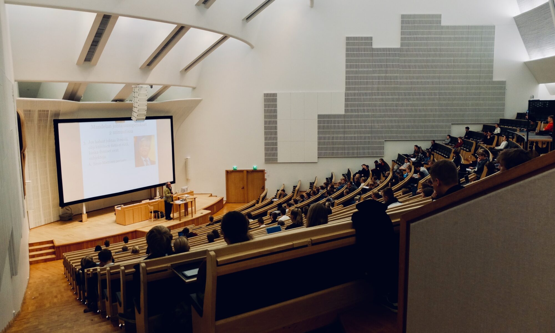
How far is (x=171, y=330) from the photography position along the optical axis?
2531 millimetres

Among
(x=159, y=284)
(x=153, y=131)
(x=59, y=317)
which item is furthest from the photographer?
(x=153, y=131)

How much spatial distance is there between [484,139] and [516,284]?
36.5ft

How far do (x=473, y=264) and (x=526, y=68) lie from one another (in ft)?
47.2

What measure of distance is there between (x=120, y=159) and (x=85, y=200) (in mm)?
1504

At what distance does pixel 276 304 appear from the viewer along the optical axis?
234 cm

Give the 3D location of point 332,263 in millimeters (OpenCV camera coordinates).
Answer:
(347, 616, 2510)

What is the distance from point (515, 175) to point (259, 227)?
513 cm

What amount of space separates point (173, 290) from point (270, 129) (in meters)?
10.9

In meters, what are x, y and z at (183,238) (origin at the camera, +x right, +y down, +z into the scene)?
(-0.74, 0.56, 3.08)

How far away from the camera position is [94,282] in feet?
16.6

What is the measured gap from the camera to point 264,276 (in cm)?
231

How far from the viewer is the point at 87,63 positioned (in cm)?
931

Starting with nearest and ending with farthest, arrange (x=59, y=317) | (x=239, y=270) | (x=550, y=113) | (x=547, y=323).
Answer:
(x=547, y=323) → (x=239, y=270) → (x=59, y=317) → (x=550, y=113)

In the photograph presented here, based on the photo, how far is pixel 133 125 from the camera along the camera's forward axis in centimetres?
1194

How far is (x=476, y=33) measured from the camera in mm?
13094

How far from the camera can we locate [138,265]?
3.14 metres

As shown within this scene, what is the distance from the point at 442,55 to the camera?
1327cm

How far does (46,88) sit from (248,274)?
1115 centimetres

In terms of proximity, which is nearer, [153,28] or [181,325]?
[181,325]

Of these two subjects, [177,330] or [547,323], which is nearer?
[547,323]

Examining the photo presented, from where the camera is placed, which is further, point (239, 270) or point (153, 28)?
point (153, 28)

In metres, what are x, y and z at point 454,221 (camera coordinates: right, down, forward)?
(0.69, 0.22, 1.55)
